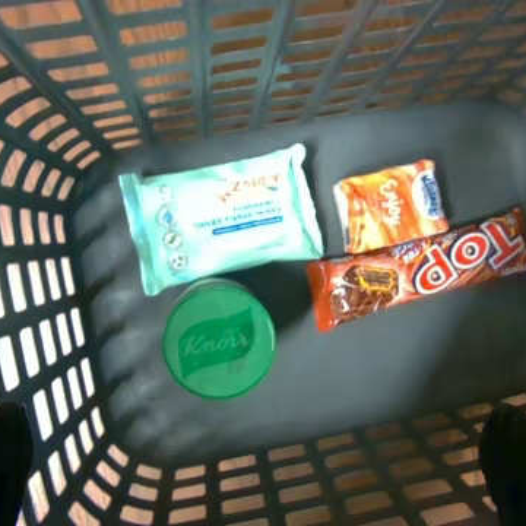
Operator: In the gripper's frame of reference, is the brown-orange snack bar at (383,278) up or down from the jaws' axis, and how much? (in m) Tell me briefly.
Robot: Go 0.090 m down.
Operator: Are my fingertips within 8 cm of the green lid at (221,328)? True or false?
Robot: False.
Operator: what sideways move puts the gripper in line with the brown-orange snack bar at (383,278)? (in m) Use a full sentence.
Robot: The horizontal offset in the image from the tool tip to the brown-orange snack bar at (383,278) is 0.096 m to the right.
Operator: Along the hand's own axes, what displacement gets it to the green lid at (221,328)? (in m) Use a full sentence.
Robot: It's 0.017 m to the left, 0.080 m down and 0.157 m forward.
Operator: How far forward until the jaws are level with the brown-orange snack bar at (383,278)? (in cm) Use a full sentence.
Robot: The forward distance from the fingertips along the tool axis to the brown-orange snack bar at (383,278) is 23.6 cm.
